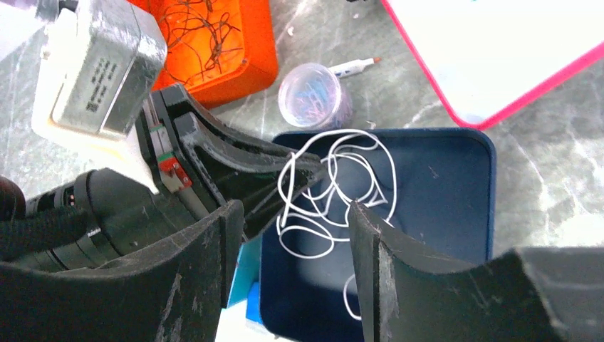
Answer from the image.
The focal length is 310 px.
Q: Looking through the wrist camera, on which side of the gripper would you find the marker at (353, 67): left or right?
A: right
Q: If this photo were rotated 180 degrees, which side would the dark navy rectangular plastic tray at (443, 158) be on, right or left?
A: left
